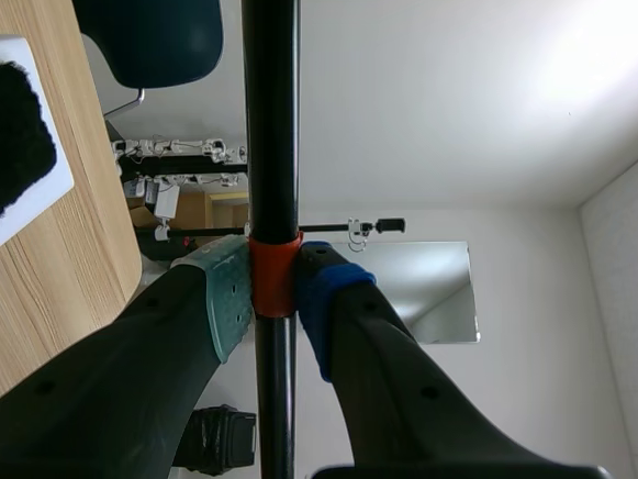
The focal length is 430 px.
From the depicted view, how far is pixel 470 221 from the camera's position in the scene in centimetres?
316.6

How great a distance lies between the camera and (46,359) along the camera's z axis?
430mm

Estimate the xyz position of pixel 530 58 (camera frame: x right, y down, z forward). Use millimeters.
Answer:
(959, -818, 1940)

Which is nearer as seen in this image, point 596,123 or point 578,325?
point 596,123

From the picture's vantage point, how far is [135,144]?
7.733 feet

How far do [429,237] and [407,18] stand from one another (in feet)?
5.590

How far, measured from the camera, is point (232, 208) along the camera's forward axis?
8.762ft

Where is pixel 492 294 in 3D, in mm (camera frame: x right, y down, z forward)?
(1207, 386, 2991)

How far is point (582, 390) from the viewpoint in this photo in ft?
9.150

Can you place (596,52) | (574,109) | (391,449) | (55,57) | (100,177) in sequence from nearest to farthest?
(391,449) → (55,57) → (100,177) → (596,52) → (574,109)

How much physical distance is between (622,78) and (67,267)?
2.483 metres

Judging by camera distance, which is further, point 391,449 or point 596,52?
point 596,52

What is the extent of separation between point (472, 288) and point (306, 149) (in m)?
1.517

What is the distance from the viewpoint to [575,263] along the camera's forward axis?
120.59 inches

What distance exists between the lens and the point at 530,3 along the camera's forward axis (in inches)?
66.74

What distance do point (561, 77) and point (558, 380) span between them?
1914 mm

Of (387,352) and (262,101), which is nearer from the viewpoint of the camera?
(387,352)

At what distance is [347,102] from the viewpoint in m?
2.180

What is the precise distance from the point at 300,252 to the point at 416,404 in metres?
0.061

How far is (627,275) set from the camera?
8.952 feet

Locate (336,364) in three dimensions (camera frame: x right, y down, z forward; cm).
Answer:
(0.4, 2.8, 9.7)

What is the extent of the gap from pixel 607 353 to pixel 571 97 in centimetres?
176.8

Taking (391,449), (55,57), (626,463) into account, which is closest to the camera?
(391,449)
